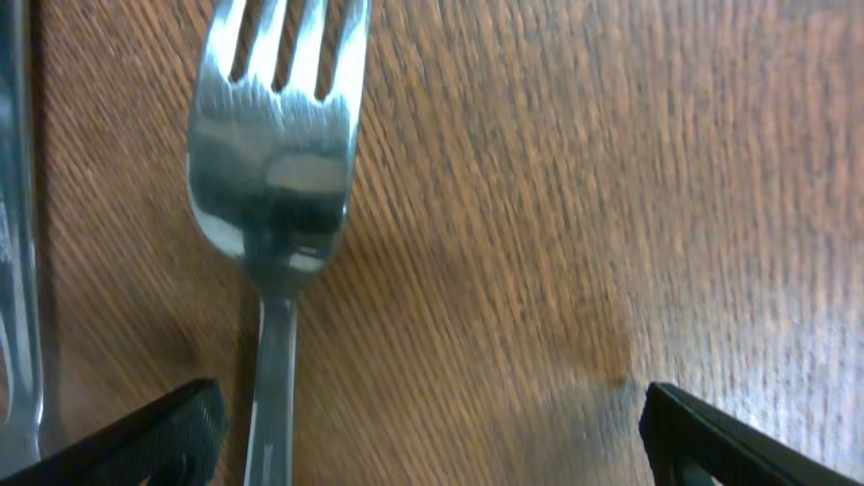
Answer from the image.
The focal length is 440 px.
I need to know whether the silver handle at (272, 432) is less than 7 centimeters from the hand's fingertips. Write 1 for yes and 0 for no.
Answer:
1
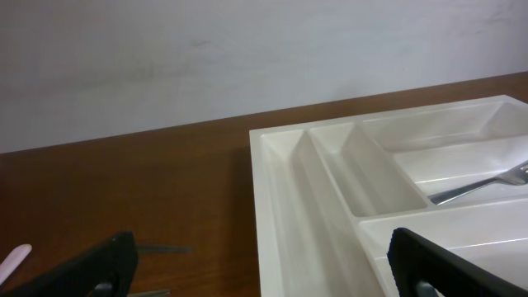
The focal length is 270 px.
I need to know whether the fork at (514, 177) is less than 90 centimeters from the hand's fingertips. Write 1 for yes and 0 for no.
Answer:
1
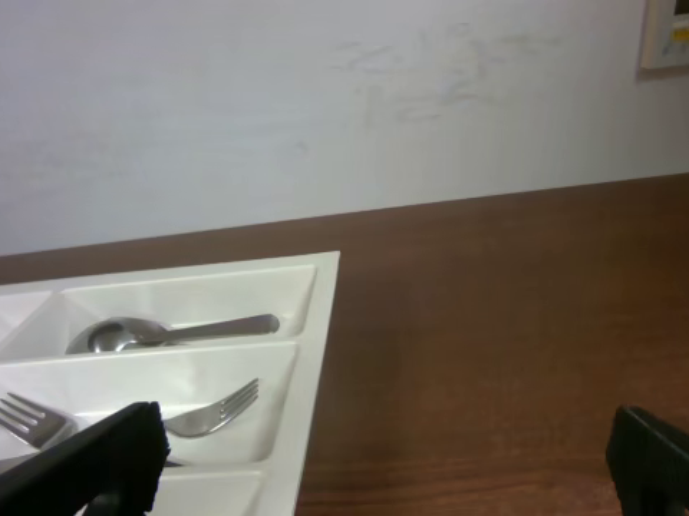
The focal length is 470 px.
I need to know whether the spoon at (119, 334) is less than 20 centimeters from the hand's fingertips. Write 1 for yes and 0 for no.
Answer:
0
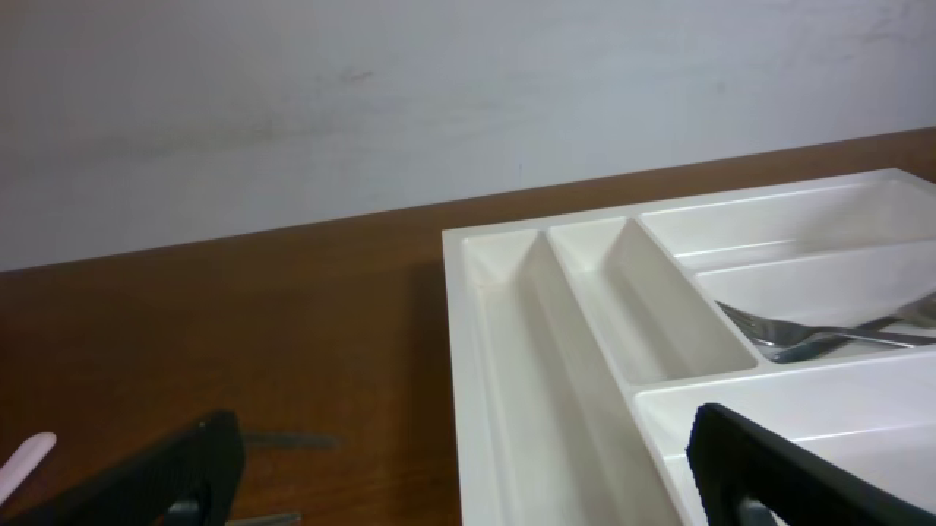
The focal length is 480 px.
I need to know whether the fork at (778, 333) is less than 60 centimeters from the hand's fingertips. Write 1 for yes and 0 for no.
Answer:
1
